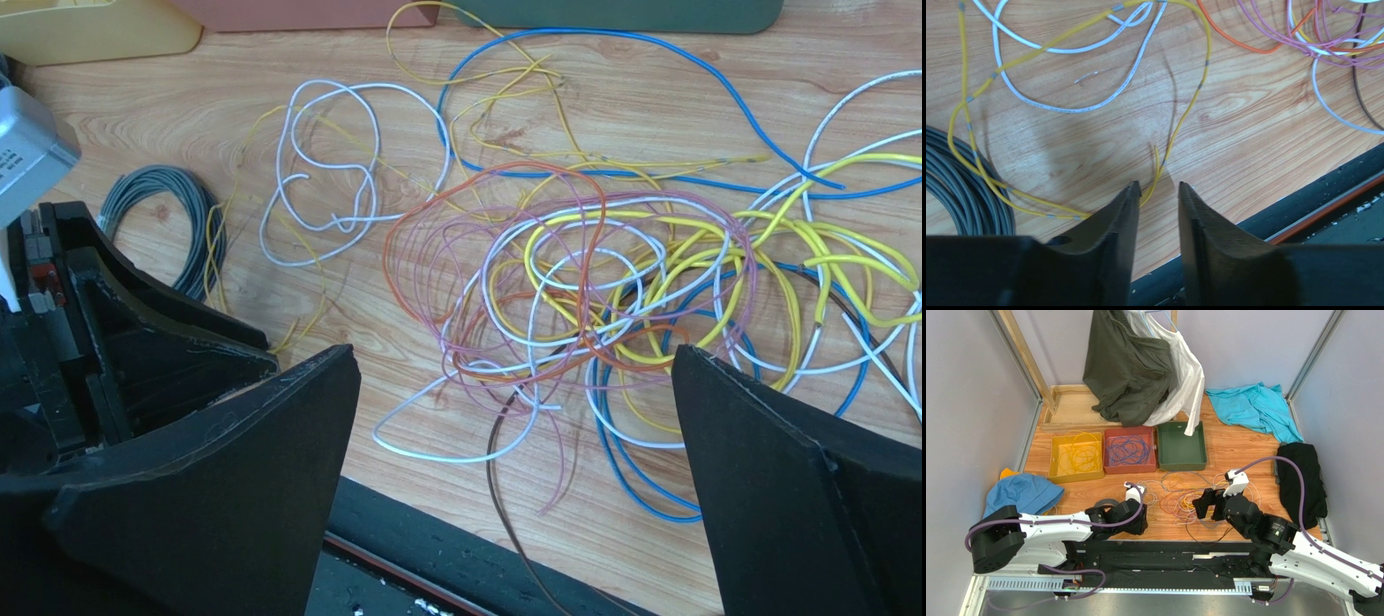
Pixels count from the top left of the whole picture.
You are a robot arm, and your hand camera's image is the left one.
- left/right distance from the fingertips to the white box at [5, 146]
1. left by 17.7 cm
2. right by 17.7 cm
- 1
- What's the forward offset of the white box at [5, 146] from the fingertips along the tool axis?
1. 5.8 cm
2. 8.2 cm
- 2
